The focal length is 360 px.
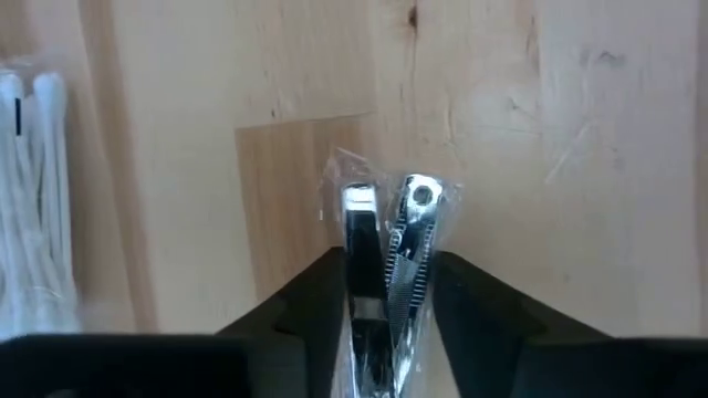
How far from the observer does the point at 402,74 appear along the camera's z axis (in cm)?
10.1

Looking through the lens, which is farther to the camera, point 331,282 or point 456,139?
point 456,139

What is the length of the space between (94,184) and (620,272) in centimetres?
16.1

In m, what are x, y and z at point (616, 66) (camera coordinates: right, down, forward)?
(0.070, -0.036, 0.095)

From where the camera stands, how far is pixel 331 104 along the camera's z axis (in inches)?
4.07

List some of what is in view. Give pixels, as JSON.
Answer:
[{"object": "slim clear sachet", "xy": [382, 238]}]

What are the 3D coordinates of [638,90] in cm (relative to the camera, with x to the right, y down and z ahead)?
(7.6, -3.0, 9.5)

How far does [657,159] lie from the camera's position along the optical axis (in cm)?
9.7

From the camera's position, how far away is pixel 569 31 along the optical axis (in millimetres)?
95

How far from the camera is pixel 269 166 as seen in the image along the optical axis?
0.107m

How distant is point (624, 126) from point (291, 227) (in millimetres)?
98

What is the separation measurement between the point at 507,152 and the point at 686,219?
5.2cm

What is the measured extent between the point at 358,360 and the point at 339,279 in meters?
0.034

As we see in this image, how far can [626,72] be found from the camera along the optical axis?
9.5cm

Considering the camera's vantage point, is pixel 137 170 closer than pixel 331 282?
No

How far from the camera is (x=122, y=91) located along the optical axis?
0.356ft

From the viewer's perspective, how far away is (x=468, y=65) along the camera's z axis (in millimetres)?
99
